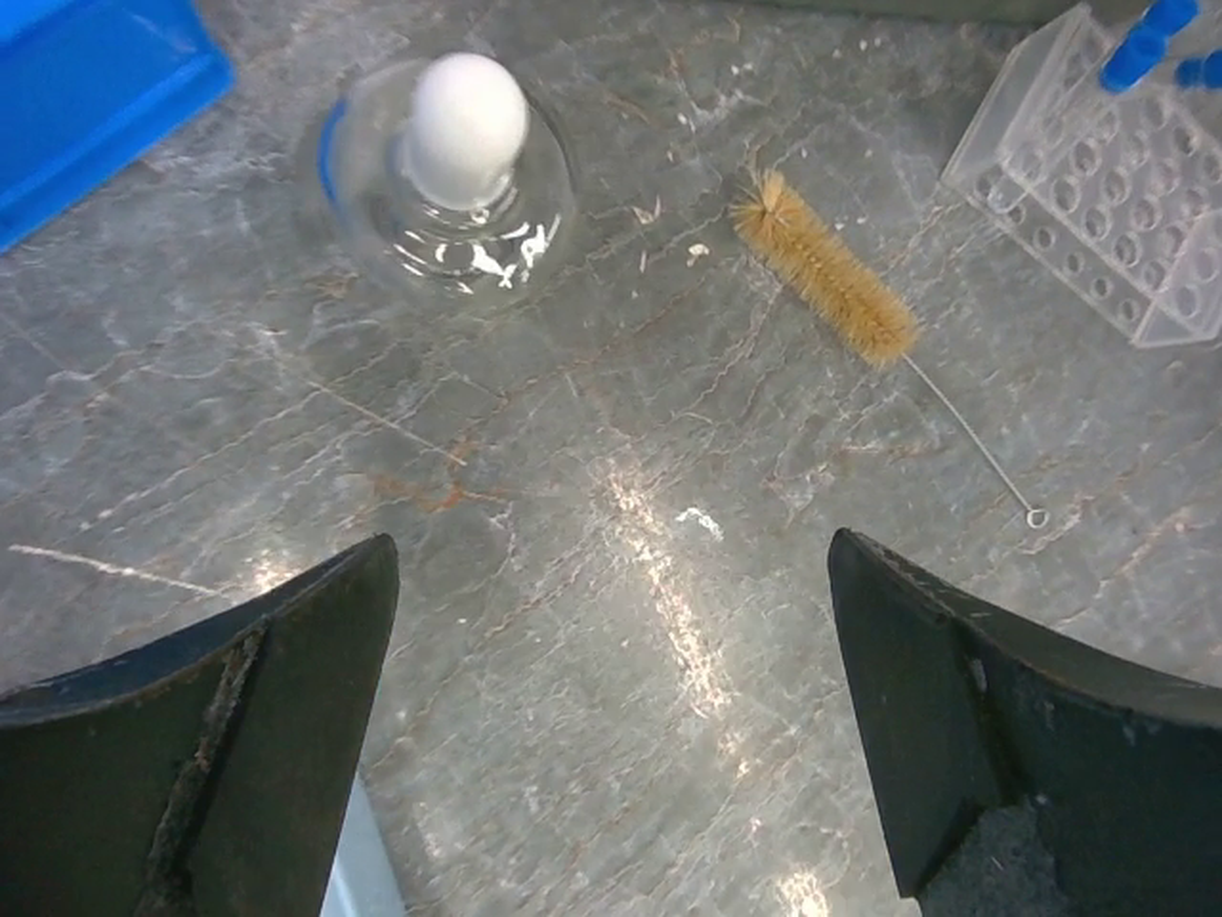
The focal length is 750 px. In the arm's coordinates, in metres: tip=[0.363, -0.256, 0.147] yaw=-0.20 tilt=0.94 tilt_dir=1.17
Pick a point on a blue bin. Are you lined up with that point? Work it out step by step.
Blue bin: pixel (100, 75)
Going straight down, the gripper lands at: (526, 523)
Offset right in the picture ≈ -0.123 m
Offset up in the picture ≈ 0.126 m
Picture right, in the arm's axes = (cos(yaw), sin(yaw)) = (cos(-0.20), sin(-0.20)) = (0.980, -0.199)
Picture up, in the arm's axes = (-sin(yaw), cos(yaw)) = (0.199, 0.980)
Move = offset right * picture right + offset up * picture up = -0.123 * (0.980, -0.199) + 0.126 * (0.199, 0.980) = (-0.095, 0.148) m
New position = tip + move = (0.363, -0.256) + (-0.095, 0.148) = (0.268, -0.108) m
Distance to move = sqrt((-0.095)^2 + 0.148^2) = 0.176 m
Lined up (within 0.02 m)? 0.176 >= 0.02, so no
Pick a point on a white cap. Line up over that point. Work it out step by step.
White cap: pixel (461, 148)
Going straight down, the gripper lands at: (526, 523)
Offset right in the picture ≈ -0.028 m
Offset up in the picture ≈ 0.093 m
Picture right, in the arm's axes = (cos(yaw), sin(yaw)) = (cos(-0.20), sin(-0.20)) = (0.980, -0.199)
Picture up, in the arm's axes = (-sin(yaw), cos(yaw)) = (0.199, 0.980)
Move = offset right * picture right + offset up * picture up = -0.028 * (0.980, -0.199) + 0.093 * (0.199, 0.980) = (-0.009, 0.097) m
New position = tip + move = (0.363, -0.256) + (-0.009, 0.097) = (0.354, -0.159) m
Distance to move = sqrt((-0.009)^2 + 0.097^2) = 0.097 m
Lined up to begin with (within 0.02 m)? 0.097 >= 0.02, so no
